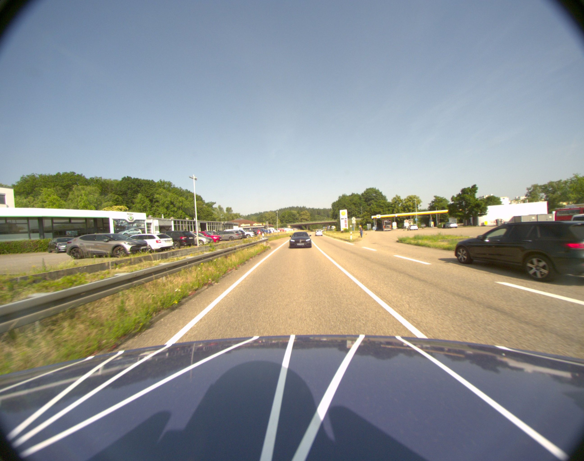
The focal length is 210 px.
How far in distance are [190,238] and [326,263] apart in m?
14.0

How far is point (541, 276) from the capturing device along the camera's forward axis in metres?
5.50

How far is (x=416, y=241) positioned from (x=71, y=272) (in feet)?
77.4

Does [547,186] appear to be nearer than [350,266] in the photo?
No

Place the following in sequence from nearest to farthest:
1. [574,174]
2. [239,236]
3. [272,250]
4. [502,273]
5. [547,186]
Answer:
[502,273] → [272,250] → [239,236] → [574,174] → [547,186]

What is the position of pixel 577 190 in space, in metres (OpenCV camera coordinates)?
(90.57, -13.48, 65.35)

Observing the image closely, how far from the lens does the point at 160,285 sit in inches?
205

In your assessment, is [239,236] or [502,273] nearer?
[502,273]

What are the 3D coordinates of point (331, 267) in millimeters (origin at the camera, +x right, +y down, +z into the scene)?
(1665, 1528, 8977)

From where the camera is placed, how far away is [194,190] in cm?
1748

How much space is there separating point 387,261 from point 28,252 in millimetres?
33521

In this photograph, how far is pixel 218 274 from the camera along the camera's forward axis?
7.01 meters

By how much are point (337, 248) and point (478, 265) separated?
1077cm

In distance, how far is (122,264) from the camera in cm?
1028

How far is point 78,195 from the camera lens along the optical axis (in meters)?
78.4

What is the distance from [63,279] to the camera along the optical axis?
7782mm

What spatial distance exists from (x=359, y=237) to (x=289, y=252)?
2042 centimetres

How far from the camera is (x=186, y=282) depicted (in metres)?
5.66

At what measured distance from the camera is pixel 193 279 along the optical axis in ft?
19.8

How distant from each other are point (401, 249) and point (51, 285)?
756 inches

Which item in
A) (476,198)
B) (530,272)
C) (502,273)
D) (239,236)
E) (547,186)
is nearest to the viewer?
(530,272)

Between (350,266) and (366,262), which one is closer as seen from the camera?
(350,266)

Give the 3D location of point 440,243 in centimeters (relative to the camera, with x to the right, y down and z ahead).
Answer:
(1196, 85, 1669)
